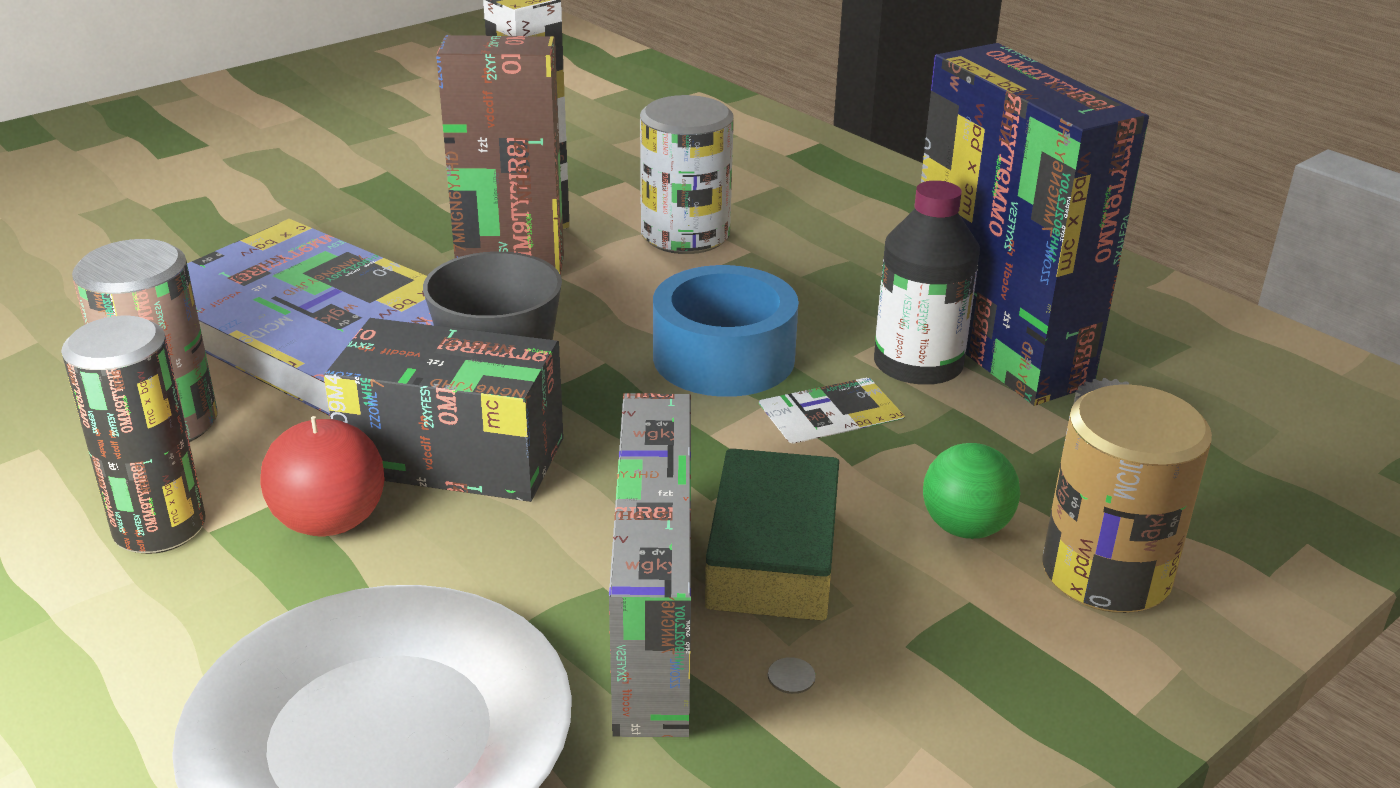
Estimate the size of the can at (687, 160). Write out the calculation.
Real size: about 12.5 cm
Opposite edges: (687, 95), (687, 253)
Apparent size = 253 - 95 = 158 px
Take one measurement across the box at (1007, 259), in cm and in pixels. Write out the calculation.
Real size: about 21.1 cm
Opposite edges: (985, 369), (1046, 66)
Apparent size = sqrt((1046 - 985)^2 + (369 - 66)^2) = 309 px
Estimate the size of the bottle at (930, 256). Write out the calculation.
Real size: about 14.1 cm
Opposite edges: (917, 383), (939, 181)
Apparent size = sqrt((939 - 917)^2 + (383 - 181)^2) = 203 px
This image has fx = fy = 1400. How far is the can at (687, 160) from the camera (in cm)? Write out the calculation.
Distance from the camera = focal length * real size / apparent size = 1400 * 12.5 / 158 = 110.8 cm
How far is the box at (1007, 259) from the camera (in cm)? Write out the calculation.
Distance from the camera = focal length * real size / apparent size = 1400 * 21.1 / 309 = 95.6 cm
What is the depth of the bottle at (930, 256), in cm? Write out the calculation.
Distance from the camera = focal length * real size / apparent size = 1400 * 14.1 / 203 = 97.2 cm
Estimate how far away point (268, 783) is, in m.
0.67
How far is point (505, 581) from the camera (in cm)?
80.2
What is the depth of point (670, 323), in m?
0.95
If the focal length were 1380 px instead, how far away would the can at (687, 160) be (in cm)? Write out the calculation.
Distance from the camera = focal length * real size / apparent size = 1380 * 12.5 / 158 = 109.2 cm
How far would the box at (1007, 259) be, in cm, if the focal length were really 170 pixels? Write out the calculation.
Distance from the camera = focal length * real size / apparent size = 170 * 21.1 / 309 = 11.6 cm
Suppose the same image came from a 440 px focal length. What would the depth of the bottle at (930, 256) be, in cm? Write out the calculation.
Distance from the camera = focal length * real size / apparent size = 440 * 14.1 / 203 = 30.6 cm
